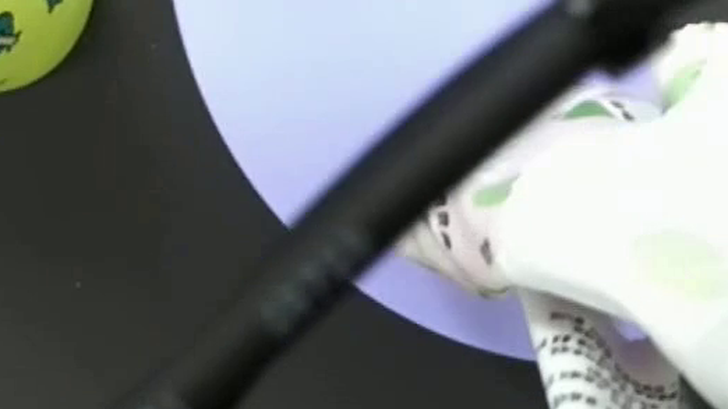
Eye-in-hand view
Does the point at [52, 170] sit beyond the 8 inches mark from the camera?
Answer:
Yes.
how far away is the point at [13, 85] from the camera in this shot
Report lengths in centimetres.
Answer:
~35.3 centimetres.
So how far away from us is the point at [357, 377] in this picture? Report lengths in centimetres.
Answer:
~34.8 centimetres.
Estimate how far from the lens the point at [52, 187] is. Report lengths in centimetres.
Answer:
~36.9 centimetres.
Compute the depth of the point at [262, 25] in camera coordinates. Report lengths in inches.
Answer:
~13.3 inches.
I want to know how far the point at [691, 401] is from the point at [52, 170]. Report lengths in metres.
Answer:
~0.269 metres.
